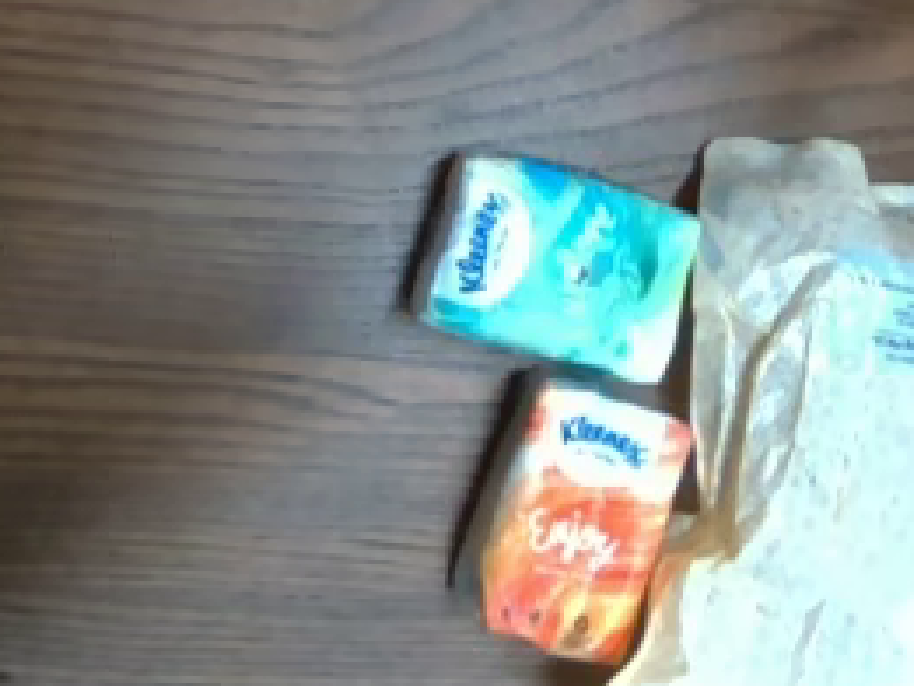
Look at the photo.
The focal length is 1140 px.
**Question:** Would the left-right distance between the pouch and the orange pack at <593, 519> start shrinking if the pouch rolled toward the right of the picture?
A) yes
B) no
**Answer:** B)

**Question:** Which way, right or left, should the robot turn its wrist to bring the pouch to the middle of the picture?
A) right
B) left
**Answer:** A)

